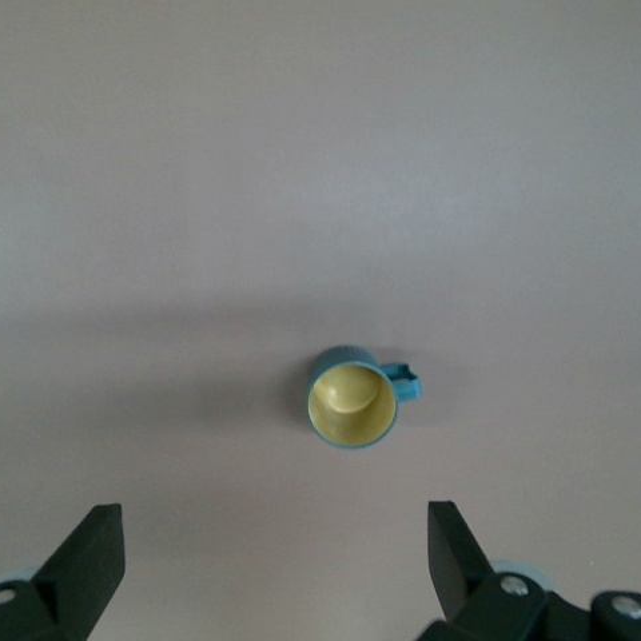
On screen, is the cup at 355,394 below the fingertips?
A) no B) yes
A
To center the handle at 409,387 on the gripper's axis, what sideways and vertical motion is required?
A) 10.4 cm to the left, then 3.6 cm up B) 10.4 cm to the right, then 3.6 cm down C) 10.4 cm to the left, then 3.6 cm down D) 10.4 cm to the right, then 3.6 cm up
B
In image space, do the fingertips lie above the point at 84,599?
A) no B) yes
B
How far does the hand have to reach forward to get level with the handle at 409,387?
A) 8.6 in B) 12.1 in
B
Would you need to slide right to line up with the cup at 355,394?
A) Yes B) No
A
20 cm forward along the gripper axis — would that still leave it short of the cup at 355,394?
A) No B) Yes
B
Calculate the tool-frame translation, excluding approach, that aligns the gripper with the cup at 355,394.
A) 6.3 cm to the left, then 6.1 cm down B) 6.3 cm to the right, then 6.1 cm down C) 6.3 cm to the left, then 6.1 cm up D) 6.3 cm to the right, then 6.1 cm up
B
